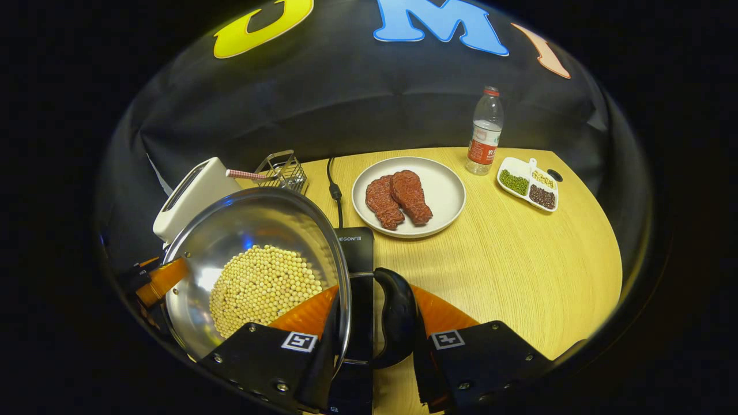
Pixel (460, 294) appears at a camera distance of 21.3 centimetres.
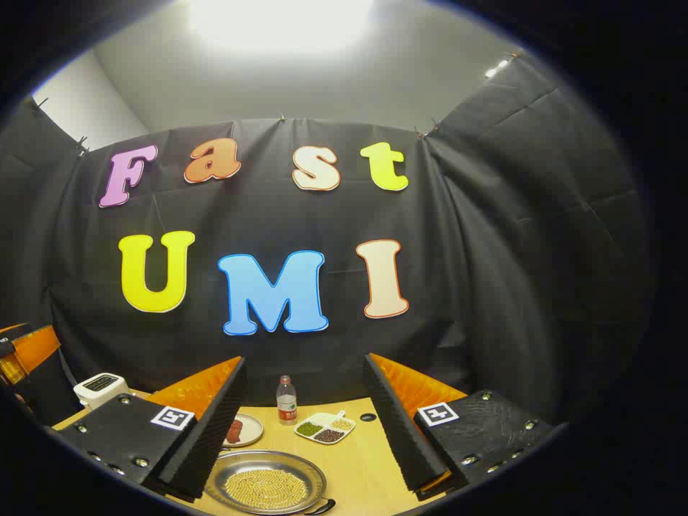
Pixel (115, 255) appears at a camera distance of 53.2 centimetres.
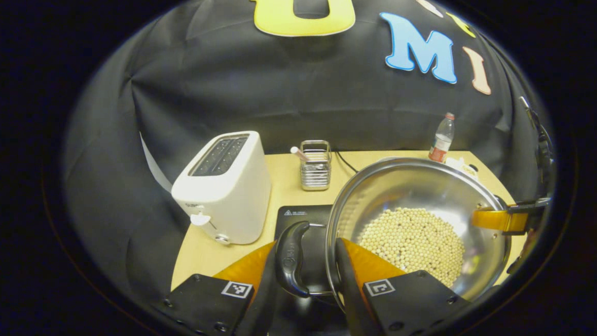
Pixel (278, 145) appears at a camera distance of 57.9 centimetres.
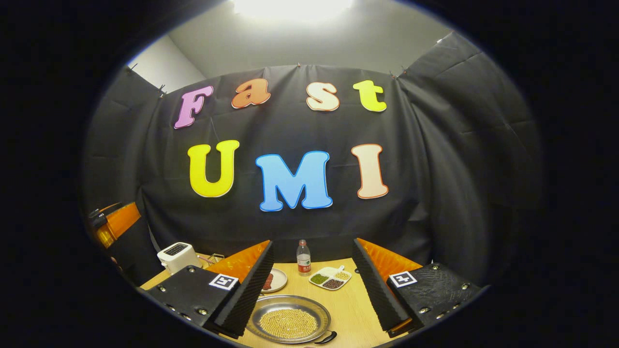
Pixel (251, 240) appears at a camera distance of 70.3 centimetres.
